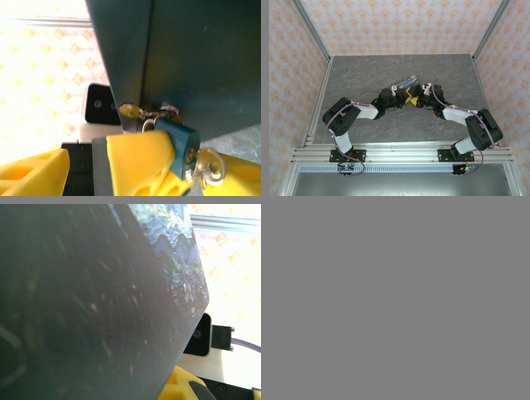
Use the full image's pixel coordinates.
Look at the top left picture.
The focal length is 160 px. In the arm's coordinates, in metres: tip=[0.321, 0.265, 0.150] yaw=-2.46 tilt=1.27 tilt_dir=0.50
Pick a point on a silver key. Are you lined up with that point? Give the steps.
Silver key: pixel (208, 162)
Spot straight below the gripper: (132, 156)
Gap right in the picture ≈ 0.024 m
Gap up in the picture ≈ 0.006 m (as if seen from straight overhead; perspective puts the point's pixel below the landing spot)
Picture right, in the arm's axes = (cos(yaw), sin(yaw)) = (cos(-2.46), sin(-2.46)) = (-0.777, -0.630)
Picture up, in the arm's axes = (-sin(yaw), cos(yaw)) = (0.630, -0.777)
Move = gap right * picture right + gap up * picture up = 0.024 * (-0.777, -0.630) + 0.006 * (0.630, -0.777) = (-0.015, -0.020) m
Target = tip + move = (0.321, 0.265) + (-0.015, -0.020) = (0.306, 0.245) m
Distance to move = sqrt((-0.015)^2 + (-0.020)^2) = 0.025 m
Lined up (within 0.02 m)? 0.025 >= 0.02, so no
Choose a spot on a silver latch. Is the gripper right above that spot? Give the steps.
Silver latch: pixel (130, 110)
Spot straight below the gripper: (132, 156)
Gap right in the picture ≈ -0.019 m
Gap up in the picture ≈ 0.022 m
Picture right, in the arm's axes = (cos(yaw), sin(yaw)) = (cos(-2.46), sin(-2.46)) = (-0.777, -0.630)
Picture up, in the arm's axes = (-sin(yaw), cos(yaw)) = (0.630, -0.777)
Move = gap right * picture right + gap up * picture up = -0.019 * (-0.777, -0.630) + 0.022 * (0.630, -0.777) = (0.029, -0.005) m
Target = tip + move = (0.321, 0.265) + (0.029, -0.005) = (0.350, 0.260) m
Distance to move = sqrt(0.029^2 + (-0.005)^2) = 0.029 m
Lined up (within 0.02 m)? 0.029 >= 0.02, so no
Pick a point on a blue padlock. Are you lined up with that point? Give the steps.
Blue padlock: pixel (181, 143)
Spot straight below the gripper: (132, 156)
Gap right in the picture ≈ 0.021 m
Gap up in the picture ≈ 0.018 m
Picture right, in the arm's axes = (cos(yaw), sin(yaw)) = (cos(-2.46), sin(-2.46)) = (-0.777, -0.630)
Picture up, in the arm's axes = (-sin(yaw), cos(yaw)) = (0.630, -0.777)
Move = gap right * picture right + gap up * picture up = 0.021 * (-0.777, -0.630) + 0.018 * (0.630, -0.777) = (-0.005, -0.027) m
Target = tip + move = (0.321, 0.265) + (-0.005, -0.027) = (0.316, 0.238) m
Distance to move = sqrt((-0.005)^2 + (-0.027)^2) = 0.027 m
Lined up (within 0.02 m)? 0.027 >= 0.02, so no
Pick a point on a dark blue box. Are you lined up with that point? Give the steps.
Dark blue box: pixel (195, 61)
Spot straight below the gripper: (132, 156)
Gap right in the picture ≈ 0.031 m
Gap up in the picture ≈ 0.055 m
Picture right, in the arm's axes = (cos(yaw), sin(yaw)) = (cos(-2.46), sin(-2.46)) = (-0.777, -0.630)
Picture up, in the arm's axes = (-sin(yaw), cos(yaw)) = (0.630, -0.777)
Move = gap right * picture right + gap up * picture up = 0.031 * (-0.777, -0.630) + 0.055 * (0.630, -0.777) = (0.011, -0.062) m
Target = tip + move = (0.321, 0.265) + (0.011, -0.062) = (0.332, 0.203) m
Distance to move = sqrt(0.011^2 + (-0.062)^2) = 0.063 m
Lined up (within 0.02 m)? 0.063 >= 0.02, so no
